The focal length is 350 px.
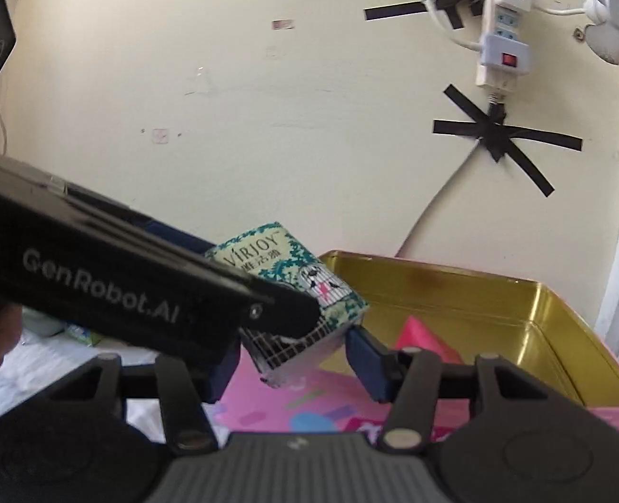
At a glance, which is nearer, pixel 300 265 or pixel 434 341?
pixel 300 265

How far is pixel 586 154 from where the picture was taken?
0.391 meters

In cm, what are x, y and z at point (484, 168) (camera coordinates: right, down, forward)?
(24.1, -11.3, 43.4)

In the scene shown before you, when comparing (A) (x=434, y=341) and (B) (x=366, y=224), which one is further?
(B) (x=366, y=224)

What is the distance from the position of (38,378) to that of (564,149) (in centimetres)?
67.7

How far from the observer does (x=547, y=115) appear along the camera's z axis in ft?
1.292

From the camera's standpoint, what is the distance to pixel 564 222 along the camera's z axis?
1.388 ft

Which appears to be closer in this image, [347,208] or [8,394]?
[8,394]

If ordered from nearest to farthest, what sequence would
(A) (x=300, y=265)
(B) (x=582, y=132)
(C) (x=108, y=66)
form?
(A) (x=300, y=265) < (B) (x=582, y=132) < (C) (x=108, y=66)

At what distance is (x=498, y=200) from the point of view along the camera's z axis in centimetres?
44.0

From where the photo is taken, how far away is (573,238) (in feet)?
1.393

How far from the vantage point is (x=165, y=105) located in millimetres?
505

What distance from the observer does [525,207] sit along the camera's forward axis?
0.433 m

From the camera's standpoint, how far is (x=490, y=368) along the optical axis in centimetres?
8.0

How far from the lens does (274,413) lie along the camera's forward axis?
199mm

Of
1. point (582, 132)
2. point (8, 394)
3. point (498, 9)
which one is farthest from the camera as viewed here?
point (582, 132)

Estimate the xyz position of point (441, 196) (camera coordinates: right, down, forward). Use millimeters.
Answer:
(180, -74, 456)

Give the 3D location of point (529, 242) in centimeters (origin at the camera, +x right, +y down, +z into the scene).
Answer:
(31.8, -1.3, 44.2)

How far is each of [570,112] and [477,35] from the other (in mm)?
175

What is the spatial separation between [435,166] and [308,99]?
197mm

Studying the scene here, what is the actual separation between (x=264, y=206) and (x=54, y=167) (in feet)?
1.589

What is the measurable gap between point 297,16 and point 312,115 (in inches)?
6.19

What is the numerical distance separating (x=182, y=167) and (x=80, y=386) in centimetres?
50.5
